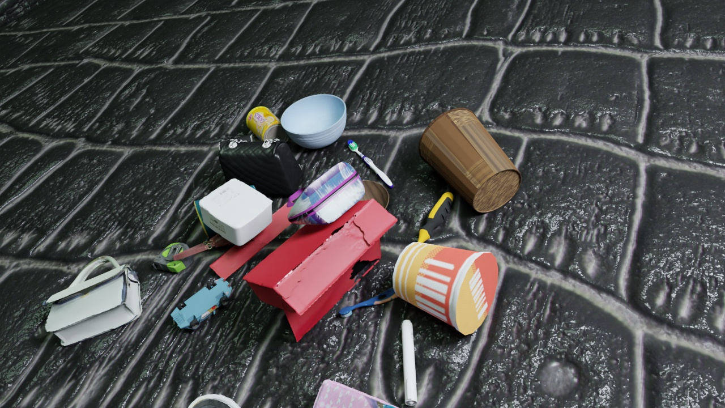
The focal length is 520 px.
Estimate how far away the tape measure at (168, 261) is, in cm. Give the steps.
Opposite edges: (153, 265), (185, 265)
Real span ~ 6.2 cm
Span in pixels = 185 - 153 = 32 px
Depth = focal length * real span / span in pixels = 520 * 6.2 / 32 = 100.8 cm
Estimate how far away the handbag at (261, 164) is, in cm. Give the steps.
Opposite edges: (221, 166), (301, 169)
Real span ~ 17.0 cm
Span in pixels = sqrt((301 - 221)**2 + (169 - 166)**2) = 80 px
Depth = focal length * real span / span in pixels = 520 * 17.0 / 80 = 110.5 cm
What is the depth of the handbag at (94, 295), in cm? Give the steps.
Opposite edges: (45, 322), (140, 283)
Real span ~ 19.0 cm
Span in pixels = sqrt((140 - 45)**2 + (322 - 283)**2) = 103 px
Depth = focal length * real span / span in pixels = 520 * 19.0 / 103 = 95.9 cm
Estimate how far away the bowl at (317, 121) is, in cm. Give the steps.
Opposite edges: (280, 121), (346, 121)
Real span ~ 15.0 cm
Span in pixels = 346 - 280 = 66 px
Depth = focal length * real span / span in pixels = 520 * 15.0 / 66 = 118.2 cm
